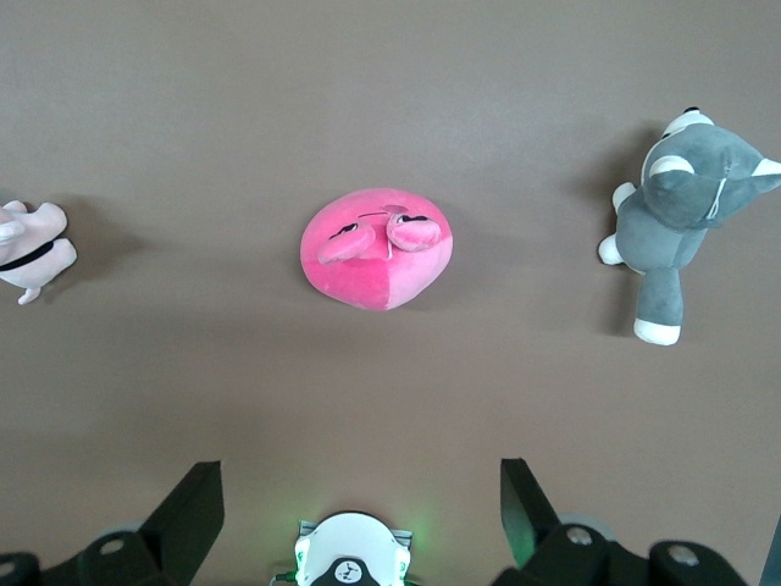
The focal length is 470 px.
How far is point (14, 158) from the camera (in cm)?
65.1
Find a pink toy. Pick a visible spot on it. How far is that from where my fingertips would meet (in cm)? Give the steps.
Where the fingertips would meet: at (362, 466), depth ≈ 16.4 cm
Pink toy: at (380, 249), depth ≈ 51.9 cm
Ahead = object depth − fingertip depth = 51.9 − 16.4 = 35.5 cm
Right of the fingertips ≈ -0.4 cm
Down from the fingertips ≈ -10.9 cm
Straight-line distance = √(ahead² + right² + down²) = √(35.5² + (-0.4)² + (-10.9)²) = 37.1 cm
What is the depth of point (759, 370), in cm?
69.8
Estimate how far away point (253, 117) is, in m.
0.633
